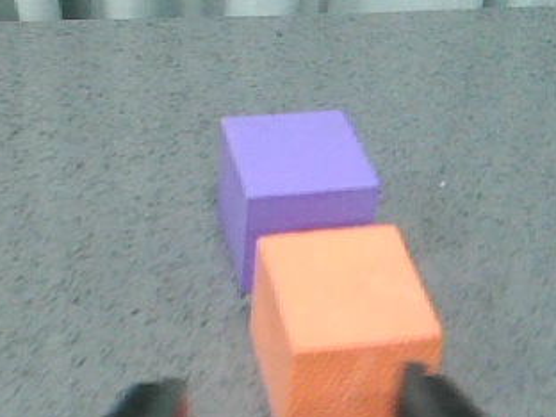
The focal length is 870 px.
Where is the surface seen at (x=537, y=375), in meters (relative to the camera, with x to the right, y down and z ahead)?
(0.114, 0.073, 0.383)

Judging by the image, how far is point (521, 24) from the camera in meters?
0.631

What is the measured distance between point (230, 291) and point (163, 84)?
0.180m

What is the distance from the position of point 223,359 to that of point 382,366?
0.084 meters

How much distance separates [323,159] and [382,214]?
0.078 metres

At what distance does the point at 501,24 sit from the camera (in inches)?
24.87

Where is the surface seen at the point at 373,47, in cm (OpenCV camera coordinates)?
(6.4, -10.9, 59.3)

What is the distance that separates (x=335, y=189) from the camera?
1.248ft

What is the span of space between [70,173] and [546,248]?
25.3 cm

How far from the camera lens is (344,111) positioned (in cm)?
53.3

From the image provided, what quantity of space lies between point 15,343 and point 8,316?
16 millimetres

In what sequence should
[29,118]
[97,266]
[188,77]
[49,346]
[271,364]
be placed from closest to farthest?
1. [271,364]
2. [49,346]
3. [97,266]
4. [29,118]
5. [188,77]

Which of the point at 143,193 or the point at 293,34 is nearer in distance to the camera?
the point at 143,193

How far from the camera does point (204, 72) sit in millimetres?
555

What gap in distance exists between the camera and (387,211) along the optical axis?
0.463 metres

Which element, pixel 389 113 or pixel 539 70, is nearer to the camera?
pixel 389 113

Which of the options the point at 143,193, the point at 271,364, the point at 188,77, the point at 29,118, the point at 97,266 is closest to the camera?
the point at 271,364

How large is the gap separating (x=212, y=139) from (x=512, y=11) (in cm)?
27.6

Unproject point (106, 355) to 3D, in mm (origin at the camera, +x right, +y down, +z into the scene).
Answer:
(-74, 63, 377)

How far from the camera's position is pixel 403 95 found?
1.808ft

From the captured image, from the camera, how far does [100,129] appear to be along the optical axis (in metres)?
0.502

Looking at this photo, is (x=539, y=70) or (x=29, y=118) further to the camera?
(x=539, y=70)

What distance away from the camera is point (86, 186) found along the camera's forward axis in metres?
0.463
